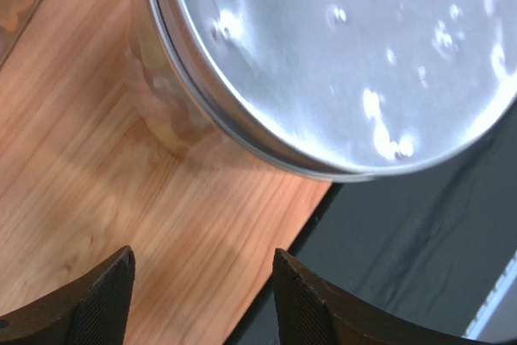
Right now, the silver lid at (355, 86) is 9 centimetres from the gripper tips.
